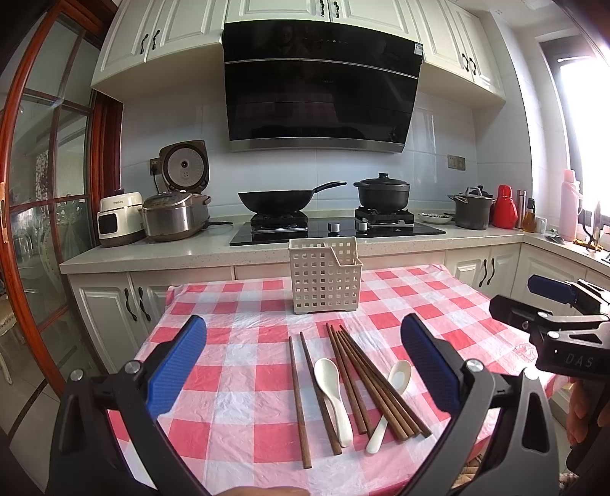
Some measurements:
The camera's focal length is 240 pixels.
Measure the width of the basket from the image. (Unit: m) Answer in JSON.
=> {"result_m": 0.142}
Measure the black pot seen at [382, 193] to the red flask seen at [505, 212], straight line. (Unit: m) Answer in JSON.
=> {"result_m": 0.778}
